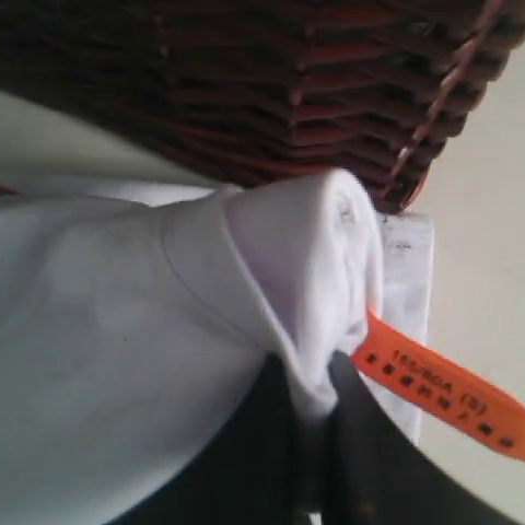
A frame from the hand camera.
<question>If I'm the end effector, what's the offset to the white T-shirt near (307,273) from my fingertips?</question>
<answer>left by 0.1 cm, up by 2.8 cm and forward by 0.1 cm</answer>
